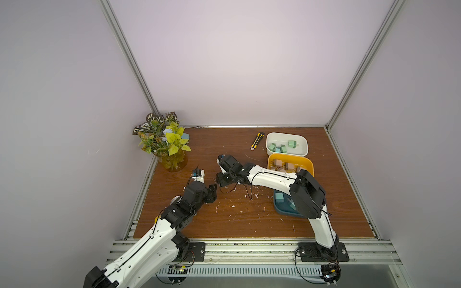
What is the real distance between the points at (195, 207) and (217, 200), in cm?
28.1
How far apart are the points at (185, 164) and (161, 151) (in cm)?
21.5
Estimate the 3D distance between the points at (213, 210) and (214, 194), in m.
0.181
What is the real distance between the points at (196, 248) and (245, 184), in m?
0.374
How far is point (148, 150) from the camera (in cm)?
83.4
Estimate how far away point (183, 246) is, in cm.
65.4
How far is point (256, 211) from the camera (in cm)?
86.1
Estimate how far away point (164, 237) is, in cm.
50.8
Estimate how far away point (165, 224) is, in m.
0.538
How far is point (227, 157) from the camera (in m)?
0.712
